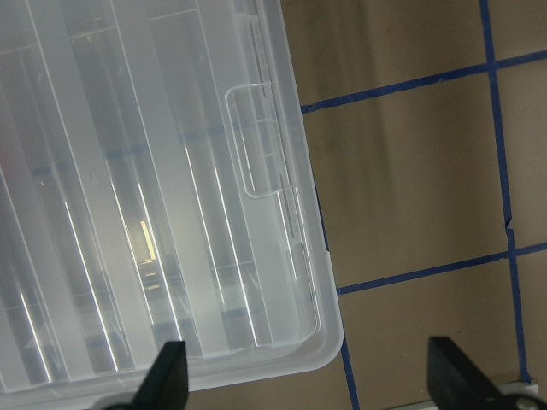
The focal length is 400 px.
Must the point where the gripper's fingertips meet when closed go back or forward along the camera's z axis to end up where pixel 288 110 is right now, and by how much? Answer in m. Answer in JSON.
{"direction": "forward", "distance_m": 0.137}

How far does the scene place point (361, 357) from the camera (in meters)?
0.545

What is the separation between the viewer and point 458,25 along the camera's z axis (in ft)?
1.515

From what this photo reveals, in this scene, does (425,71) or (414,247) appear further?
(414,247)

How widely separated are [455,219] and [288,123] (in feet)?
1.026

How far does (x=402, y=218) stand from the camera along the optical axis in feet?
1.662

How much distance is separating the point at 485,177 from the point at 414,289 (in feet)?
0.552

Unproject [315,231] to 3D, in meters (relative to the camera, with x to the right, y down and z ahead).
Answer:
(0.032, 0.022, 0.318)

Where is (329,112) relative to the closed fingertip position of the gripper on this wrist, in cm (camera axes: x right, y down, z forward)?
(5.3, -16.9, 31.9)

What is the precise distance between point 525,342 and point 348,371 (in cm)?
24.7

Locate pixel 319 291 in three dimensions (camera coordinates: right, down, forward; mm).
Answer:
(37, 73, 334)

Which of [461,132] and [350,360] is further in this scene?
[350,360]

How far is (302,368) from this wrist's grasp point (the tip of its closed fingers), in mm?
211

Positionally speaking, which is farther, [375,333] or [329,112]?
[375,333]

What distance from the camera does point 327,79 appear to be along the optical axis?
47.1cm

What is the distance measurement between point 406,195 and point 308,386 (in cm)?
29.5

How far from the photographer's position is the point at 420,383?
21.81 inches

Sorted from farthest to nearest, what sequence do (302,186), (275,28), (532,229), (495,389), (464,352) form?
(464,352), (532,229), (302,186), (275,28), (495,389)

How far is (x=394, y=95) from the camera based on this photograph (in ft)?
1.563

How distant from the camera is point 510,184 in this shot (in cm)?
50.0

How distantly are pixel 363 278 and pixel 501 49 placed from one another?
0.323 m

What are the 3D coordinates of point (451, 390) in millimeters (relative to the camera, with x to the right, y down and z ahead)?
(56, 59, 125)

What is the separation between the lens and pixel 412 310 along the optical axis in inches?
20.93

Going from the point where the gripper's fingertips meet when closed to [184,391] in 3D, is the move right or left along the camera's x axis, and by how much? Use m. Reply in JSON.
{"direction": "left", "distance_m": 0.044}

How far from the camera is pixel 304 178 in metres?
0.309

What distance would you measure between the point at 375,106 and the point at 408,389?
390mm

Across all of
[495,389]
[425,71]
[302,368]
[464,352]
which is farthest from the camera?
[464,352]
